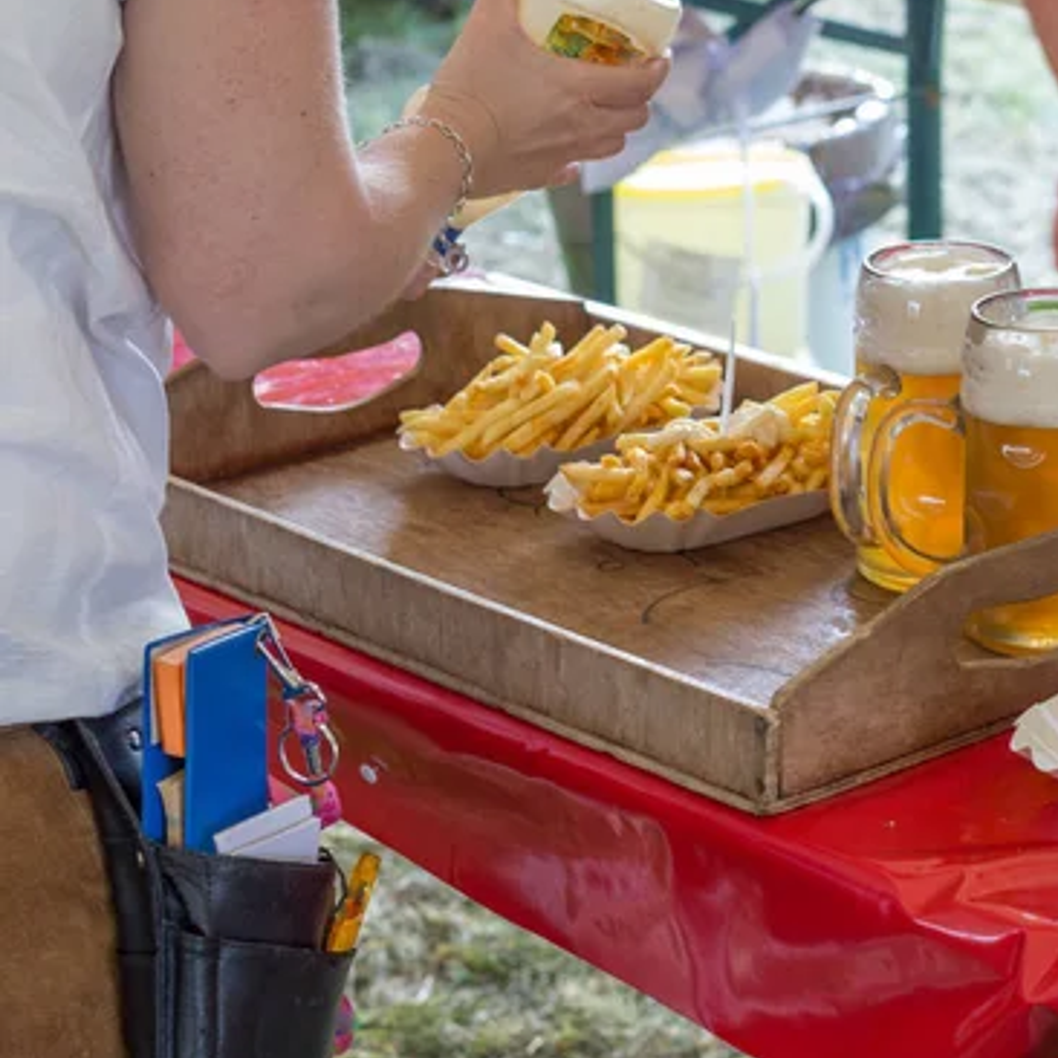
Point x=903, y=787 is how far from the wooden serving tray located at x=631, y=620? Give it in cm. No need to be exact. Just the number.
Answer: 22
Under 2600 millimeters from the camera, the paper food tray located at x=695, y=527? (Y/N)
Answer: Y
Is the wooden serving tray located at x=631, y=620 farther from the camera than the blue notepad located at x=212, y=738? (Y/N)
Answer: Y
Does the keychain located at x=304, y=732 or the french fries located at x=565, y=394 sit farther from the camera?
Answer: french fries
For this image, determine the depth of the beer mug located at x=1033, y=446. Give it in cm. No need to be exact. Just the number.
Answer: 182
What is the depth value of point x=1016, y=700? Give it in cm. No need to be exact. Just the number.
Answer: 179
